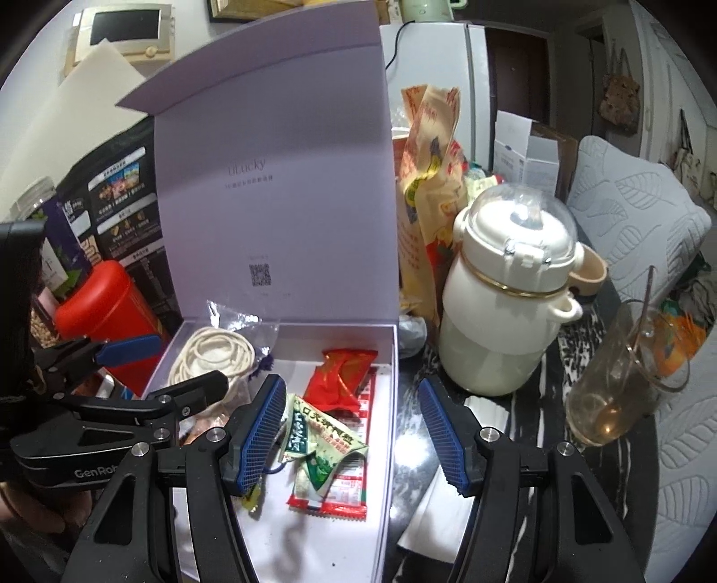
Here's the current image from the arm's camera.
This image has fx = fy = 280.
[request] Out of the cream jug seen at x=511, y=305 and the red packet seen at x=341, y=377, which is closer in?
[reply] The cream jug
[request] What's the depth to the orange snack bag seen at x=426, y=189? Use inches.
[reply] Around 6.5 in
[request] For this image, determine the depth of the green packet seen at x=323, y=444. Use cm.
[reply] Around 17.5 cm
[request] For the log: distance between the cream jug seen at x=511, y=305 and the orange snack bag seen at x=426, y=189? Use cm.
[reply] Around 9.1 cm
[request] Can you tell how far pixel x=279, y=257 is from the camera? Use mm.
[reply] Around 210 mm
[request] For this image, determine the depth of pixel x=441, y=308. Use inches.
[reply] Around 8.6 in
